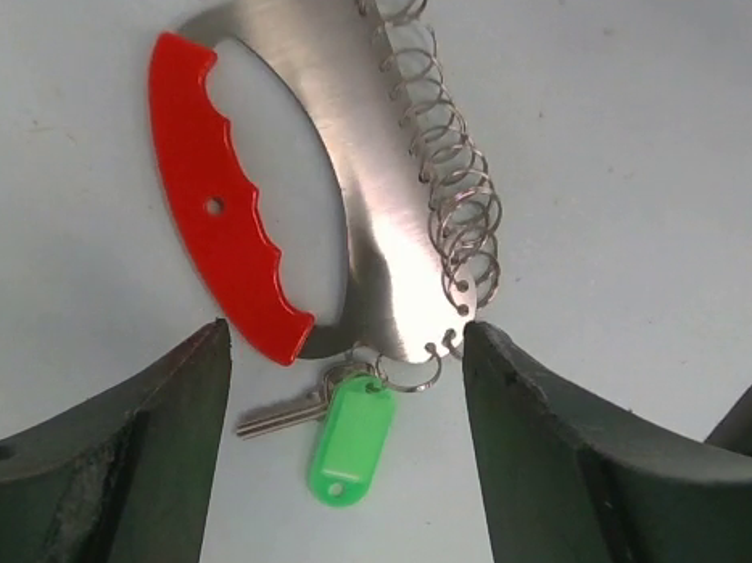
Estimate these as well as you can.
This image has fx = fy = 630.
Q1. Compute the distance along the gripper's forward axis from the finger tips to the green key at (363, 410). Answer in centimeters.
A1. 1.7 cm

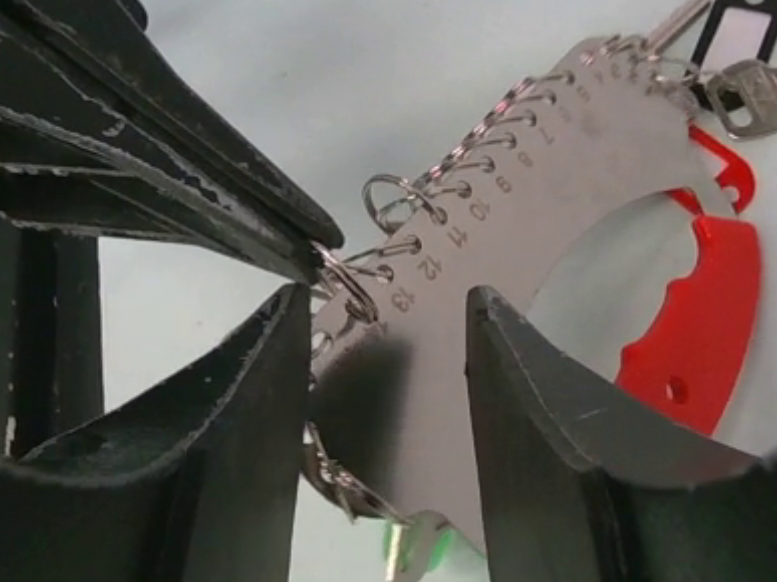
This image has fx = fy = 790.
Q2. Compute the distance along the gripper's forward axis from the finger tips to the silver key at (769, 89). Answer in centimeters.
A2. 9.6 cm

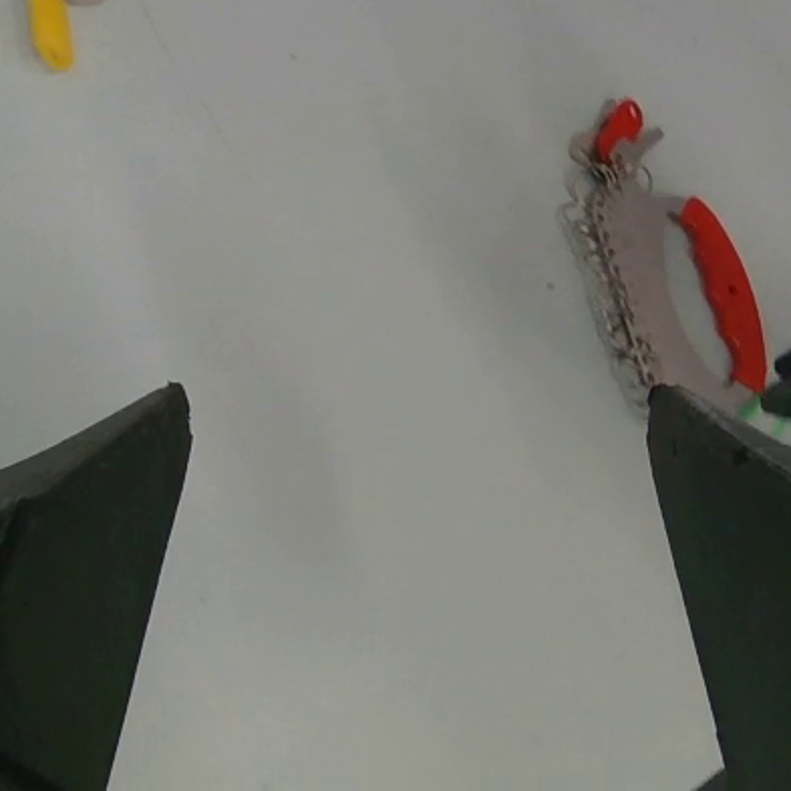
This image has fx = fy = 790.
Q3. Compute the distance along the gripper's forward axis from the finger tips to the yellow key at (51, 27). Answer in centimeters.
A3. 25.6 cm

